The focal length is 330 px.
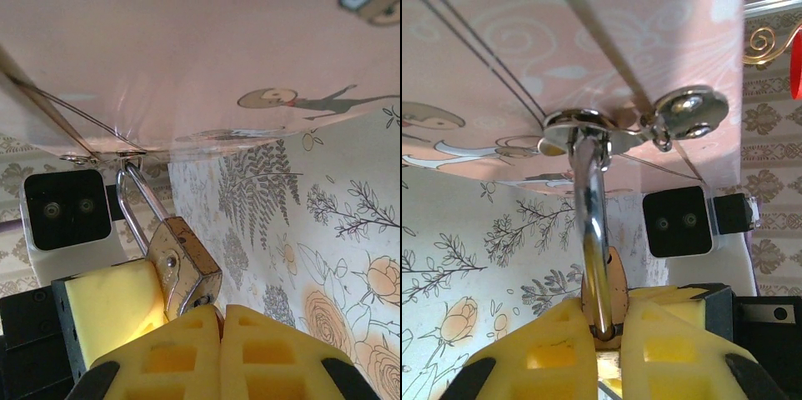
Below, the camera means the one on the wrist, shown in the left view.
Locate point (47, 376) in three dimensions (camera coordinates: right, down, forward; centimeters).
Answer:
(-6.7, 7.8, 14.5)

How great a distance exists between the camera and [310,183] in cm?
14.6

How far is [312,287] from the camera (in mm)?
161

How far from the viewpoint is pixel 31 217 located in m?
0.170

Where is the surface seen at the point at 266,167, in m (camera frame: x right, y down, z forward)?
(0.039, -0.019, 0.191)

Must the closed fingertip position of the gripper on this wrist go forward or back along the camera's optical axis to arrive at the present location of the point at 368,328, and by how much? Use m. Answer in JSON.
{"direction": "forward", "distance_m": 0.029}

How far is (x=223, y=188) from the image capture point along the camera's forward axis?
0.287 metres

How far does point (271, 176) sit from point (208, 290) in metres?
0.108

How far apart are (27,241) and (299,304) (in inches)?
6.07

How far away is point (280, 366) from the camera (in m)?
0.061

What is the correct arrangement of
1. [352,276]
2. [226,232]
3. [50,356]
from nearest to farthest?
[352,276]
[50,356]
[226,232]

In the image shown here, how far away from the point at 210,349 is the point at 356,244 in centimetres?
8.0

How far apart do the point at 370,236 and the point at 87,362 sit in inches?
4.16

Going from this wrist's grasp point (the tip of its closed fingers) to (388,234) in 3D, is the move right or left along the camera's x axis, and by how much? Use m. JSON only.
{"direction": "right", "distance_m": 0.057}

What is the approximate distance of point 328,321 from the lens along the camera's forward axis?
0.151 meters

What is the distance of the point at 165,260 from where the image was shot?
0.101 m

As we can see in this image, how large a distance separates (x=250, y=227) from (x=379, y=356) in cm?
12.5

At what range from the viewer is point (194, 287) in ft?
0.297

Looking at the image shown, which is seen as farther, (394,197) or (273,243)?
(273,243)

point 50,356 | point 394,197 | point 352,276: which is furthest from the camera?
point 50,356

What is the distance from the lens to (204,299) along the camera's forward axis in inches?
3.76

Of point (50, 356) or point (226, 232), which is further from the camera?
point (226, 232)

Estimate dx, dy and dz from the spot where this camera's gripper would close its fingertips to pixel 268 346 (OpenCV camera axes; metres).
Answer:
(0.009, -0.003, -0.022)

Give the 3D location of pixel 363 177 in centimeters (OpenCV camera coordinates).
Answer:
(5.8, -0.8, 11.2)

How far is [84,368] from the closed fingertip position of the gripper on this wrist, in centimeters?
5.2

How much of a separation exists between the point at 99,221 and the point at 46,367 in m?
0.076

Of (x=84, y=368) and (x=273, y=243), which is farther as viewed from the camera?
(x=273, y=243)
